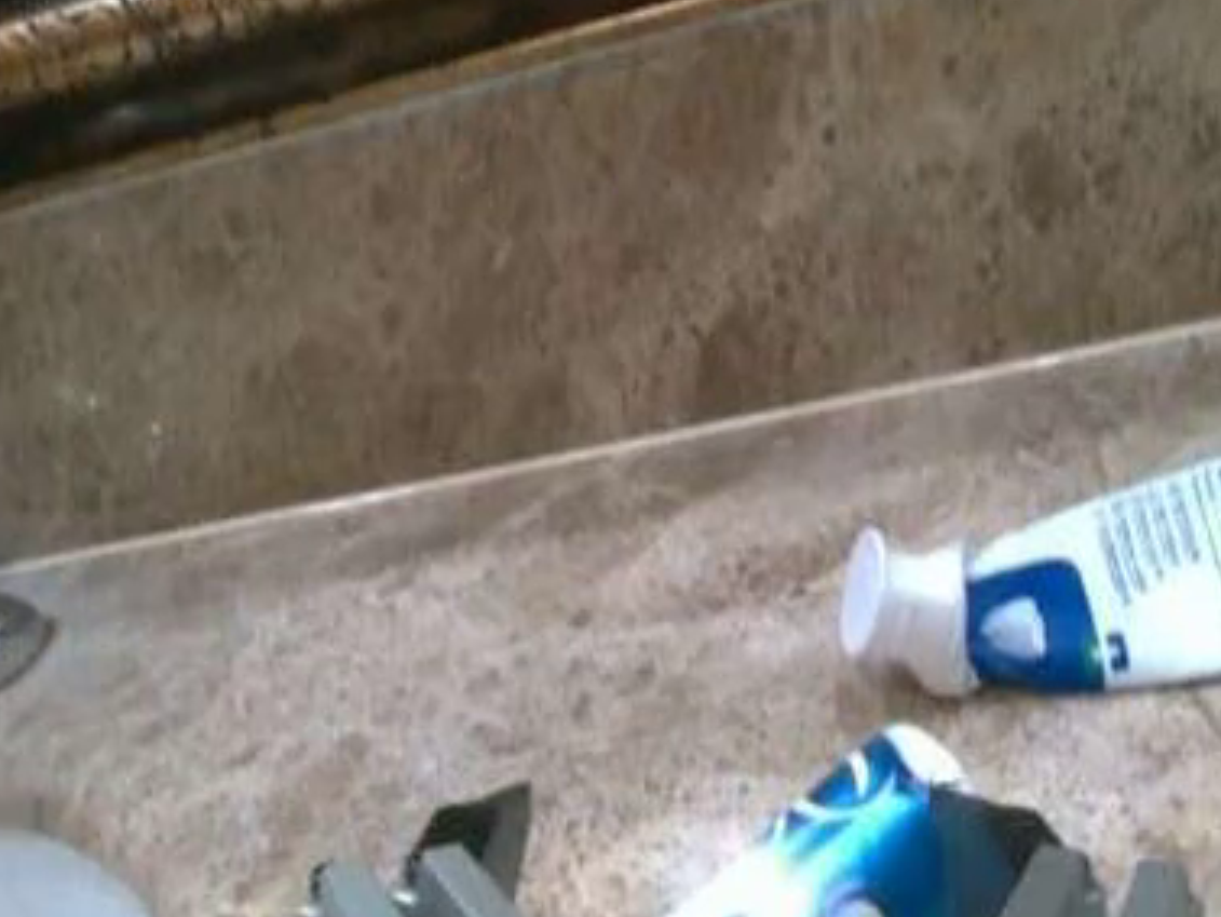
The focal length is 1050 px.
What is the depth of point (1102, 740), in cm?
27.9
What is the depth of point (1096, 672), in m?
0.288
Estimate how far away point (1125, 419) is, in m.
0.383
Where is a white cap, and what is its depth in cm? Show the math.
Position in the image: (905, 597)
Opposite edges: (845, 603), (963, 620)
Size in the image = √((963 − 845)² + (620 − 603)²) = 119 px
Actual size ≈ 3.3 cm
Distance = focal length × actual size / size in the image = 1050 × 3.3 / 119 = 29.1 cm
